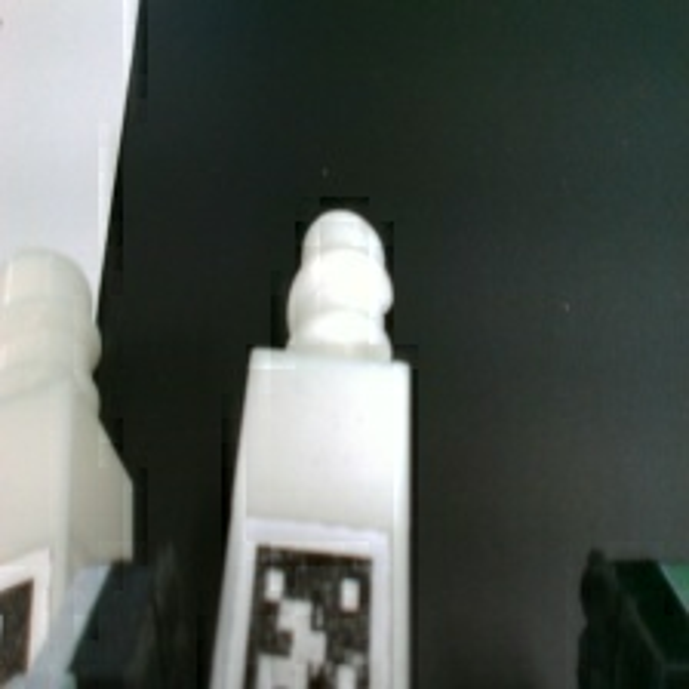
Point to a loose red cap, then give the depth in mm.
This photo doesn't show any loose red cap.
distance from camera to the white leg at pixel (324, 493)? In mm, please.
Close to 86 mm.
